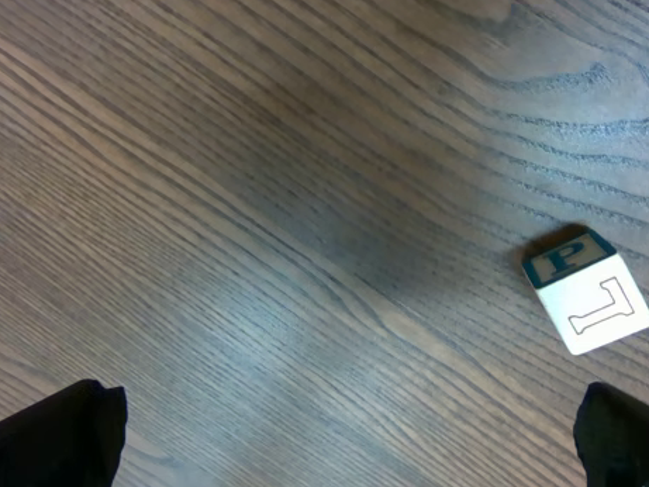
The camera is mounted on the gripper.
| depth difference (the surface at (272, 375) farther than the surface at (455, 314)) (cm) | 3.1 |
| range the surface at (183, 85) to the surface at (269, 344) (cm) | 12.6 |
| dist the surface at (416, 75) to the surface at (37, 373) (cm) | 26.5 |
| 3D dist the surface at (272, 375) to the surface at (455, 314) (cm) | 9.7 |
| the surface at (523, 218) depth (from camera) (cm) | 18.2 |
